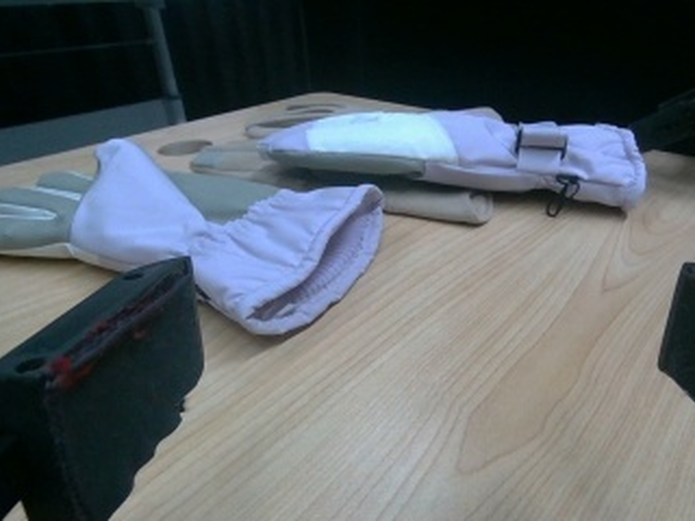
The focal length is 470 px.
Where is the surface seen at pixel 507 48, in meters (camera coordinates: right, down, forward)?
(0.195, -0.258, 0.555)

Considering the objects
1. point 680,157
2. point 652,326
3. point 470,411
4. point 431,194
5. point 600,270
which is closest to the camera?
point 470,411

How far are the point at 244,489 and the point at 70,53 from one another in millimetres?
1530

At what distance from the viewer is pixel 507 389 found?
0.562 feet

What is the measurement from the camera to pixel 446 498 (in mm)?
137

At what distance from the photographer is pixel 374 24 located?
0.709 m

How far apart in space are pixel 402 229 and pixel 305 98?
1.313 feet

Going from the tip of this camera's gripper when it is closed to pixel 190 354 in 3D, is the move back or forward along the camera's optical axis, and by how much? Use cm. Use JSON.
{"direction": "back", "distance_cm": 2.5}

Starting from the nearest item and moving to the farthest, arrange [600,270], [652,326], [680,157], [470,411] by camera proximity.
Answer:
[470,411] < [652,326] < [600,270] < [680,157]

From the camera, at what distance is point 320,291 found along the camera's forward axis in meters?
0.221

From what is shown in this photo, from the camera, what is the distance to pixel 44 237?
0.264 metres

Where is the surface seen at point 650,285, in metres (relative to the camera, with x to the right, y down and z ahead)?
(0.151, 0.012, 0.221)

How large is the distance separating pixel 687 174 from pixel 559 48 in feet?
0.801

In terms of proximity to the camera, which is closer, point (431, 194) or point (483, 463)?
point (483, 463)

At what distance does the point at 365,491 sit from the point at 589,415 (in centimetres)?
8.2

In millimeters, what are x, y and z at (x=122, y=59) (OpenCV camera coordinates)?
(-656, -591, 1428)

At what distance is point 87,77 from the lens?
1.392 m

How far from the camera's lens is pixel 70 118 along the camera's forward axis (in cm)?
146.5

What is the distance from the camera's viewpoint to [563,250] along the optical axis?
0.255 metres

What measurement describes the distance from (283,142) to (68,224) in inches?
5.01

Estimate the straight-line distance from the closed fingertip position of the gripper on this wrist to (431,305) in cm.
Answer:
11.1

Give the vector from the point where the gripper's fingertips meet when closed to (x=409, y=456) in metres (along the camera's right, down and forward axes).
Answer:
(0.000, 0.057, 0.039)

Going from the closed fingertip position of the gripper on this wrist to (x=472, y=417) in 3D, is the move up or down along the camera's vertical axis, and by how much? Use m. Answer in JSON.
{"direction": "down", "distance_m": 0.049}

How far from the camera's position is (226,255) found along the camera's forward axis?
21.8 cm

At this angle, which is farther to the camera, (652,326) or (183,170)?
(183,170)

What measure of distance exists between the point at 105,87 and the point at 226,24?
40.7cm

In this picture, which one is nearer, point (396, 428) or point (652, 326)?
point (396, 428)
